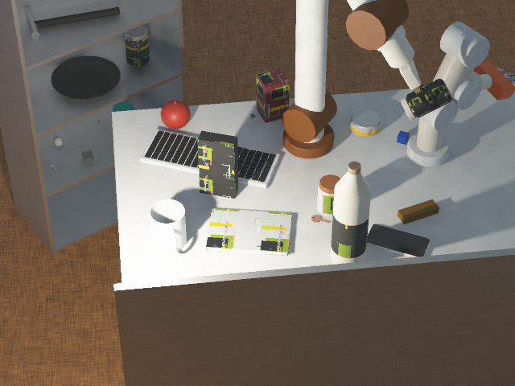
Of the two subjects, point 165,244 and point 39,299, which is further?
point 39,299

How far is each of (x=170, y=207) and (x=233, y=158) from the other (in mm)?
206

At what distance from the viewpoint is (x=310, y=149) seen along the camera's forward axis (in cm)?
342.0

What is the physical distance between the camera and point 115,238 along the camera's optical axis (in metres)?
4.535

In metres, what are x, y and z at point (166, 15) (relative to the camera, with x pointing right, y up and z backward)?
(-0.298, 0.578, -4.122)

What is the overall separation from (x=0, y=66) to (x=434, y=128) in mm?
1524

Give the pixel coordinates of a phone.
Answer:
(397, 241)

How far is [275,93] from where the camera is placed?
3.491 meters

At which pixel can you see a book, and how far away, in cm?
[249, 232], 322.6 cm

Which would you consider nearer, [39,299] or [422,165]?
[422,165]

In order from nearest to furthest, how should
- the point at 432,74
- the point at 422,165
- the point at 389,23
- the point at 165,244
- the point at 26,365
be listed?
the point at 389,23
the point at 165,244
the point at 422,165
the point at 26,365
the point at 432,74

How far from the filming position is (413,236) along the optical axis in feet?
10.572

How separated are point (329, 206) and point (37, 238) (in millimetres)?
1619

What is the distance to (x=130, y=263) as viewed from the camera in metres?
3.164

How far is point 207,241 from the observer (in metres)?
3.201

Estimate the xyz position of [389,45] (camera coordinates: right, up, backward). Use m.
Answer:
(0.311, 0.349, -2.988)

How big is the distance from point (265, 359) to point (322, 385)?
0.614ft

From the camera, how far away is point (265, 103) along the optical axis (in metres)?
3.501

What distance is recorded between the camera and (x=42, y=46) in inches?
156.76
